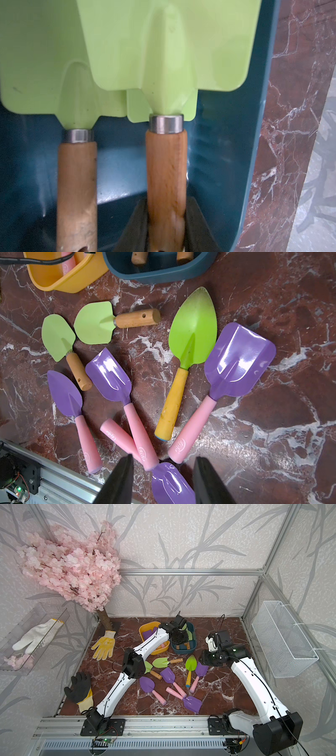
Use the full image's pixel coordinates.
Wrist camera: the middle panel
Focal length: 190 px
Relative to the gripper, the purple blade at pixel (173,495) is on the right.
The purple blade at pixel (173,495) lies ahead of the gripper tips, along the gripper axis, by 4in.
